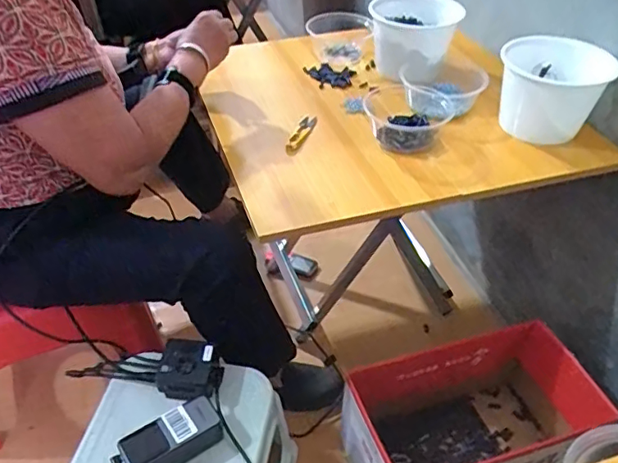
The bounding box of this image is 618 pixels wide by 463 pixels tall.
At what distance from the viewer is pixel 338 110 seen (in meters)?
0.968

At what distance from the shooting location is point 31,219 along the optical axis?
79.7 centimetres

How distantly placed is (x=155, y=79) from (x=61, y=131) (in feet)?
0.608

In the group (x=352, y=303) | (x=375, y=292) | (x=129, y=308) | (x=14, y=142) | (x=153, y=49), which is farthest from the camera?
(x=375, y=292)

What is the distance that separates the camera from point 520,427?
3.529 ft

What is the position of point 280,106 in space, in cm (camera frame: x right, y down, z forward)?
(-6.5, -28.5, 126.7)

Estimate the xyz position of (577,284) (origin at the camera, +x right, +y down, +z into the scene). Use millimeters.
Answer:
(507, 101, 1066)

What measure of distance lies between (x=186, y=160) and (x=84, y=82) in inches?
21.38

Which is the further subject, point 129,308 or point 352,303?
point 352,303

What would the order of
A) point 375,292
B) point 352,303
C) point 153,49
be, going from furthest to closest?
point 375,292
point 352,303
point 153,49

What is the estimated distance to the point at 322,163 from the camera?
2.877 feet

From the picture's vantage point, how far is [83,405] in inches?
42.17

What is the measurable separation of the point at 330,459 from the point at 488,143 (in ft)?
2.044

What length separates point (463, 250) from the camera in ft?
4.649

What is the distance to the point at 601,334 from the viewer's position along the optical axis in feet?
3.303

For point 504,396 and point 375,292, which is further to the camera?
point 375,292

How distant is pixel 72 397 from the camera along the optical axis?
3.520 ft

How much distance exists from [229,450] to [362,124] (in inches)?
22.16

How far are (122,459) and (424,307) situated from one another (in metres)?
0.831

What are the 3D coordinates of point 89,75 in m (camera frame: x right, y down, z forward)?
(-0.296, -0.210, 0.741)

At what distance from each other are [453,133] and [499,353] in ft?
1.378

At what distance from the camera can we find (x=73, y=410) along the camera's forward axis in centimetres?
107.2
